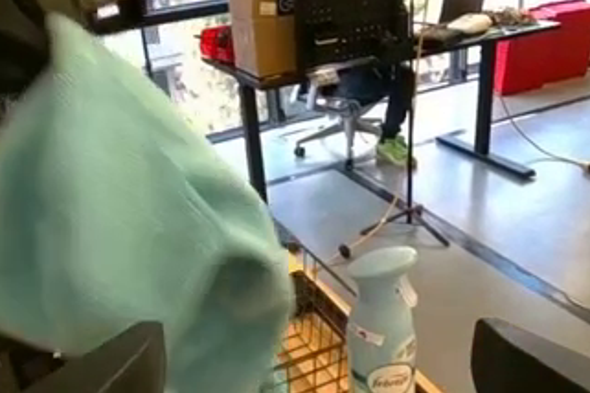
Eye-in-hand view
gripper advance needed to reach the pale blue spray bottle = 333 mm.
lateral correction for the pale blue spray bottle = Right.
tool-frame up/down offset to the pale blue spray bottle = Down 227 mm.
